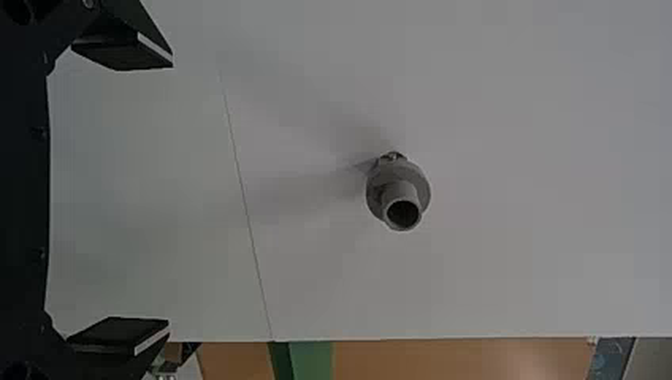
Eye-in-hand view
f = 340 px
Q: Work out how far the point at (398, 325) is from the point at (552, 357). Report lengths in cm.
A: 90.6 cm
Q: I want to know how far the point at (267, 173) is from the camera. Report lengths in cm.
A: 44.5 cm
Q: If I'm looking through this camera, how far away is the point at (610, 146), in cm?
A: 40.6 cm
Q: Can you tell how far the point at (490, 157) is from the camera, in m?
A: 0.420 m
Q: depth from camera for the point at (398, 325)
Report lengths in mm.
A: 539 mm
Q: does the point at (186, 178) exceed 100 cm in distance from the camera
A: no
